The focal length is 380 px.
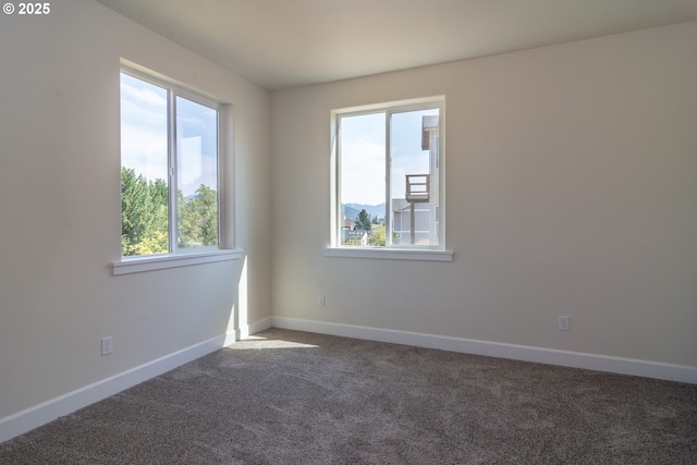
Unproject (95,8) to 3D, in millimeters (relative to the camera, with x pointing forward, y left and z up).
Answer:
(2516, 1666, 1477)

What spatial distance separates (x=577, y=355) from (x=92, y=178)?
3880mm

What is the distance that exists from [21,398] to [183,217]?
1.69 metres

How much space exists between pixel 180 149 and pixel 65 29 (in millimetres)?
1152

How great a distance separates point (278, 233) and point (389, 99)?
189 centimetres

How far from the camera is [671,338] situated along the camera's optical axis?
289 cm

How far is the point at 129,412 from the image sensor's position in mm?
2396

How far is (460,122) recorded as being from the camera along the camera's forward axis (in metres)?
3.49

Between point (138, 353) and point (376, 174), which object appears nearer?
point (138, 353)

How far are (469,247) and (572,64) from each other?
1.70m

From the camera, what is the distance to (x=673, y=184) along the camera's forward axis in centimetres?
285

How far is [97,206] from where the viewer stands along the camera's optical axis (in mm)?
2557

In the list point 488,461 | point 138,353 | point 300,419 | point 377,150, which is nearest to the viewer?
point 488,461

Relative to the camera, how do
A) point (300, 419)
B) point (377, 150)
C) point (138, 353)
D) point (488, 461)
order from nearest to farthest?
point (488, 461) → point (300, 419) → point (138, 353) → point (377, 150)

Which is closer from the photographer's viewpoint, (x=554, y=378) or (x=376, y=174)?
(x=554, y=378)

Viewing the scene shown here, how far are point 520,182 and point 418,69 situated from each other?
4.69 feet

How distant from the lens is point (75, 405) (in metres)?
2.40

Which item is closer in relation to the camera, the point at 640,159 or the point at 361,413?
the point at 361,413

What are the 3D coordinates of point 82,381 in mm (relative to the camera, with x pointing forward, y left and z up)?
(2463, 1716, -961)

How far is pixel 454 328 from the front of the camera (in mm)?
3578

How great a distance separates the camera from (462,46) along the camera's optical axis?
125 inches

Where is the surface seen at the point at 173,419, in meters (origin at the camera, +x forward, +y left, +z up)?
(2.30, 1.05, -1.13)

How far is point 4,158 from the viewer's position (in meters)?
2.07
